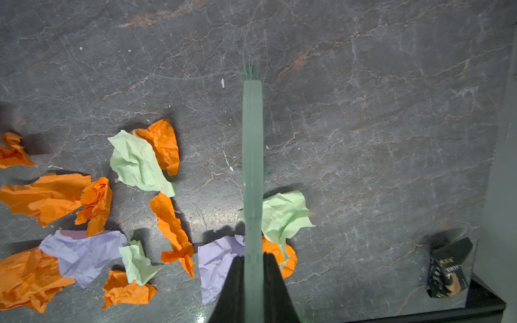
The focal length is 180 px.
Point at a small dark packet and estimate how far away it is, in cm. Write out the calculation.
Pixel: (447, 283)
Endpoints: (446, 296), (452, 242)
Apparent span = √((452 − 446)² + (296 − 242)²) = 54 px
Real span ≈ 7.3 cm
Distance = focal length × real span / apparent span = 180 × 7.3 / 54 = 24.3 cm
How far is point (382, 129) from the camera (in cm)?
21.5
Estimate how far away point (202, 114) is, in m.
0.200
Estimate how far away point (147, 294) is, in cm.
22.7
